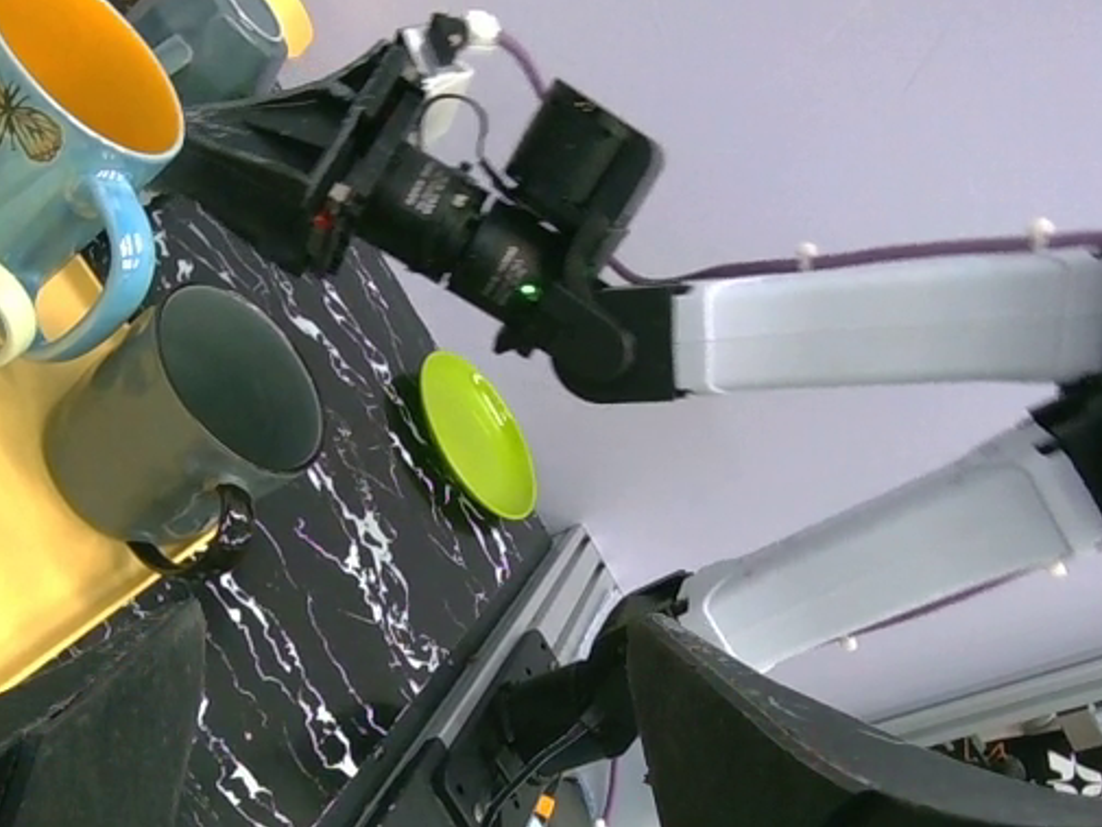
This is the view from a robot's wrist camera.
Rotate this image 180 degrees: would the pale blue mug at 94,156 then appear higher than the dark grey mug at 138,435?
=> No.
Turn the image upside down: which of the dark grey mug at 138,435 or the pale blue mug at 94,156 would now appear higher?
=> The dark grey mug.
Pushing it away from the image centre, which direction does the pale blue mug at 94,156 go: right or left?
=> Left.
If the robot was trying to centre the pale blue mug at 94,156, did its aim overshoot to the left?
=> No.
